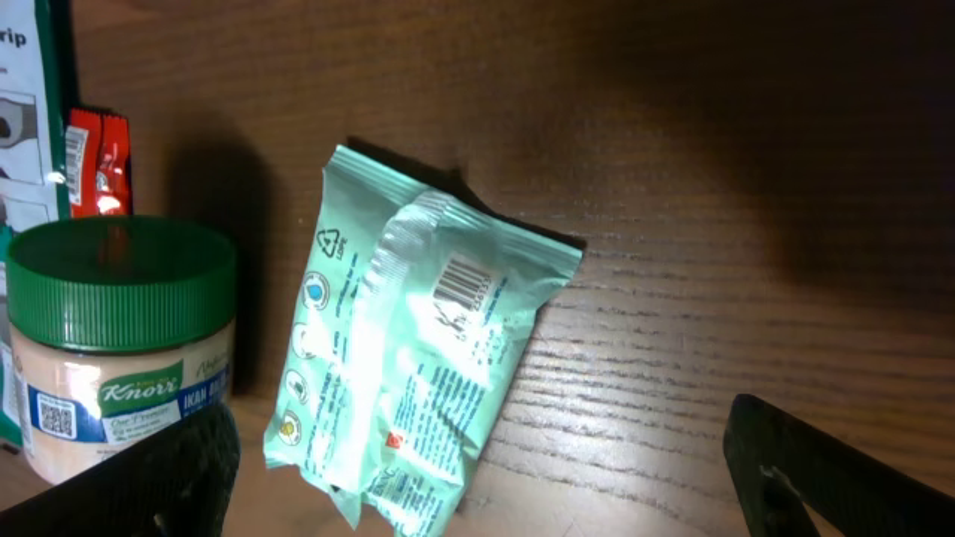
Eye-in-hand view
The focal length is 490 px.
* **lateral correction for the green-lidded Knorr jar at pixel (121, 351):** left
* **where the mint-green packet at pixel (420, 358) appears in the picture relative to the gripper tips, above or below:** above
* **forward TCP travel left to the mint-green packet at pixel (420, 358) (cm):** 5
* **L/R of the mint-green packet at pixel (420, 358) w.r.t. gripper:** left
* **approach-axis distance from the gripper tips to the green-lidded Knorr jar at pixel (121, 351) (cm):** 5
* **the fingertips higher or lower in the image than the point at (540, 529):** higher
